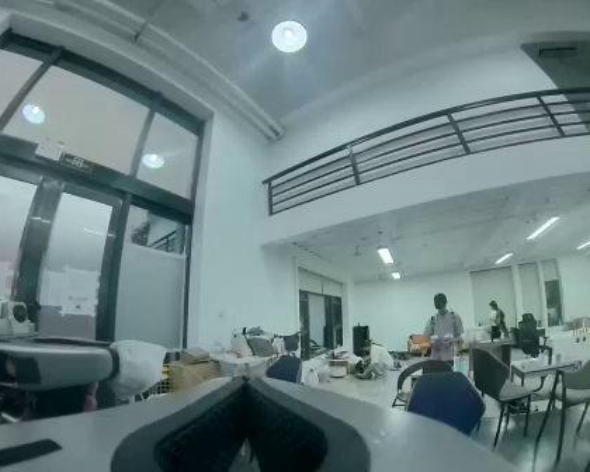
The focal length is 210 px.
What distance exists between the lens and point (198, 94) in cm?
364.6

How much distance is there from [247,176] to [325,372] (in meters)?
4.902

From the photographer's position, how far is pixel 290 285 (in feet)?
14.923

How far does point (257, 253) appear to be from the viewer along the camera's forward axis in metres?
3.864

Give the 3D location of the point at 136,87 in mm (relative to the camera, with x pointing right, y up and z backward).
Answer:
(-2652, 2867, -2878)

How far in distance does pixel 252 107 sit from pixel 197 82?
1236mm

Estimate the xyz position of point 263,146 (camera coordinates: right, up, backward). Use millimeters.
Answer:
(-685, 2134, -4951)

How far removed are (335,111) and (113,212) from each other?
176.84 inches

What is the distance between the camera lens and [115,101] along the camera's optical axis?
8.208ft

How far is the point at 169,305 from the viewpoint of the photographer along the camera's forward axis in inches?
99.17

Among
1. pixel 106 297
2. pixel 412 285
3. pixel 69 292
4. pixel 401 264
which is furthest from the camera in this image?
pixel 412 285

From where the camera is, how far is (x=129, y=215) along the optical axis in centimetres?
234.5

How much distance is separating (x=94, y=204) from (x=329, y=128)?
4298 mm

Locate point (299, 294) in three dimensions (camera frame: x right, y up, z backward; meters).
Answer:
(0.160, -1.524, -5.527)

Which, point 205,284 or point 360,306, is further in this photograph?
point 360,306

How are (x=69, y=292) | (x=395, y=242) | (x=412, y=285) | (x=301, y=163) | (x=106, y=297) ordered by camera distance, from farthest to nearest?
1. (x=412, y=285)
2. (x=395, y=242)
3. (x=301, y=163)
4. (x=106, y=297)
5. (x=69, y=292)

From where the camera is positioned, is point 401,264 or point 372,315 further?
point 372,315

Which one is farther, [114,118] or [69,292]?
[114,118]

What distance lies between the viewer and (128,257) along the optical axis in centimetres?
219.0

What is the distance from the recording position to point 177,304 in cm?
263.3

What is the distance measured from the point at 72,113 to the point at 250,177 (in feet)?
10.749

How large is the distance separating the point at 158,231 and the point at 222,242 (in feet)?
3.303

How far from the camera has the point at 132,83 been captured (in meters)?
2.808
